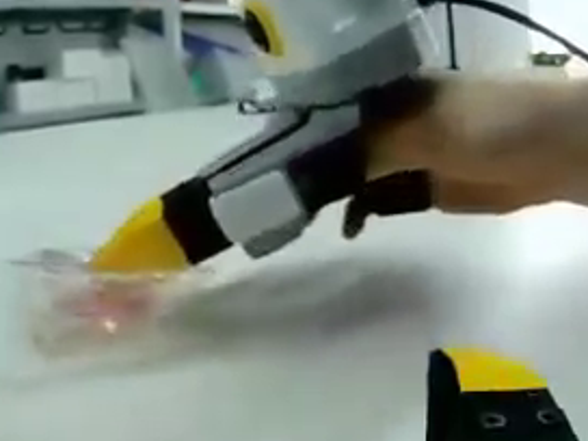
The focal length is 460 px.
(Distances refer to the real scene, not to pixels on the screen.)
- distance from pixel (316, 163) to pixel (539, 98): 10.9 cm
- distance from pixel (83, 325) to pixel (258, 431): 9.6 cm
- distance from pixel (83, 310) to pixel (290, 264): 13.3 cm
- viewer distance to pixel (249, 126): 90.2 cm
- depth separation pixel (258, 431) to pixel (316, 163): 3.0 cm
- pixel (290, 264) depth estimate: 28.7 cm
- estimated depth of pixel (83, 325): 18.9 cm
